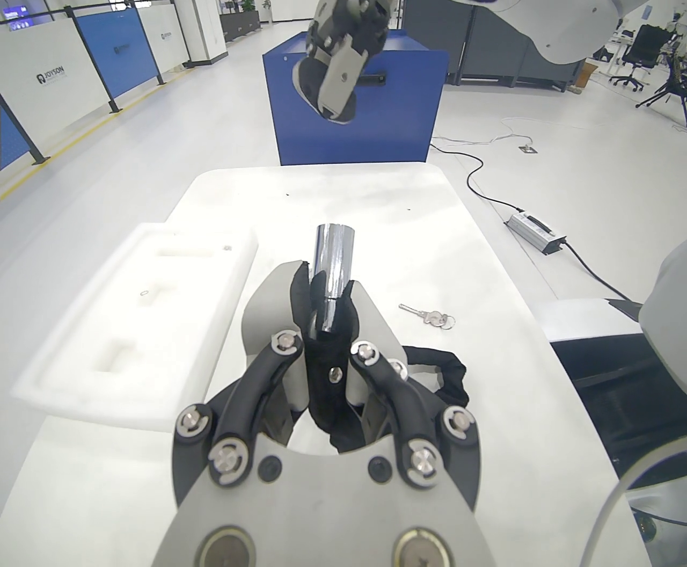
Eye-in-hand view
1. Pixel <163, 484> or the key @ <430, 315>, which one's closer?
pixel <163, 484>
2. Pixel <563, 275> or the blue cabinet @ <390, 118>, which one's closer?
blue cabinet @ <390, 118>
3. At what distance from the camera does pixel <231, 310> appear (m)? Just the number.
0.346
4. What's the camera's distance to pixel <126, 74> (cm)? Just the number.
332.5
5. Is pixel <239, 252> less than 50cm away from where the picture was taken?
Yes.
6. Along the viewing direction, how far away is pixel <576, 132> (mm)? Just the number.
2368
